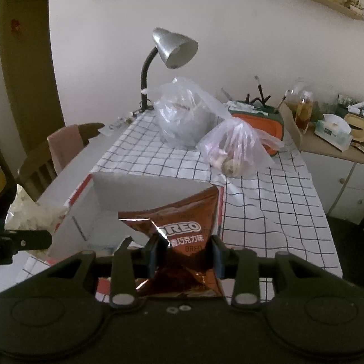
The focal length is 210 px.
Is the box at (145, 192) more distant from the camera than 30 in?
No
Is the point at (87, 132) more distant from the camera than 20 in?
Yes
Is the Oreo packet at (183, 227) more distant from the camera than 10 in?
No
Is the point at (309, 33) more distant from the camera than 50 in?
No
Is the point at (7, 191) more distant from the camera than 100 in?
No
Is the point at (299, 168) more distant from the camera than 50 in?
No
